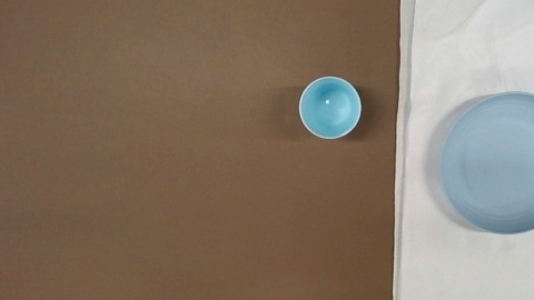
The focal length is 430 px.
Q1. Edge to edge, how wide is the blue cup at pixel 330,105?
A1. 3.2 in

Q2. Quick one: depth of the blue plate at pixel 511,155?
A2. 23.9 in

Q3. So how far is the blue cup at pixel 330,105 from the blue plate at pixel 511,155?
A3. 10.4 in

